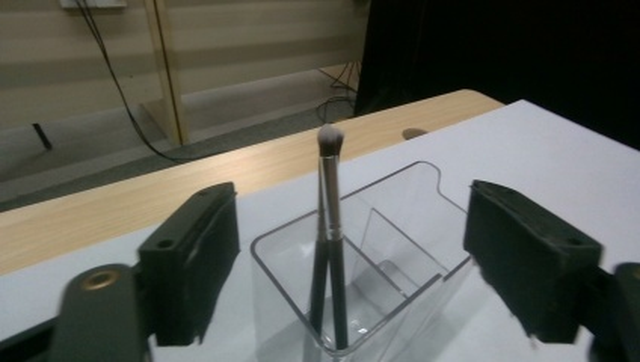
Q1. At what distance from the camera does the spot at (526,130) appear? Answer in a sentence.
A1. The depth is 483 mm.

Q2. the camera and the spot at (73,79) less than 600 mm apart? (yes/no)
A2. No.

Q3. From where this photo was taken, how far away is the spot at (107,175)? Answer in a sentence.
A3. I'd say 1277 mm.

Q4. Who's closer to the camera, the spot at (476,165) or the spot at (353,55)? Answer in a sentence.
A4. The closer one is the spot at (476,165).

